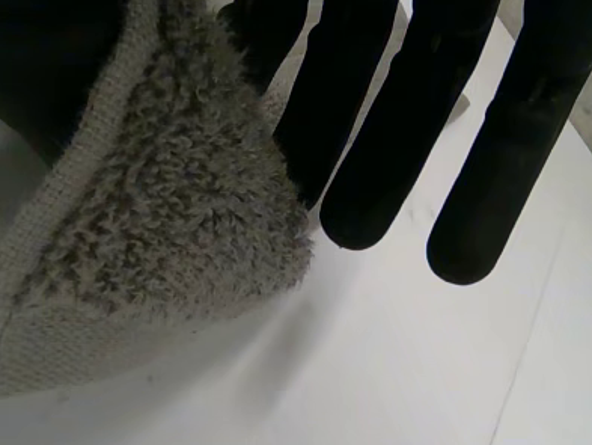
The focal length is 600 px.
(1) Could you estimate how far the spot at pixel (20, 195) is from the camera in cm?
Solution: 16.3 cm
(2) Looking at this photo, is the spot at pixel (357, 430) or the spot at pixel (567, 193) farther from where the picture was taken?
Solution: The spot at pixel (567, 193)
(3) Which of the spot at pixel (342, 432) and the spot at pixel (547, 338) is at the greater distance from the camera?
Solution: The spot at pixel (547, 338)
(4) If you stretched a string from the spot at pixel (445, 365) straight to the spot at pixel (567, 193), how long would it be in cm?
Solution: 29.4 cm
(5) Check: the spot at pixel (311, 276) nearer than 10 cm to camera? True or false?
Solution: False
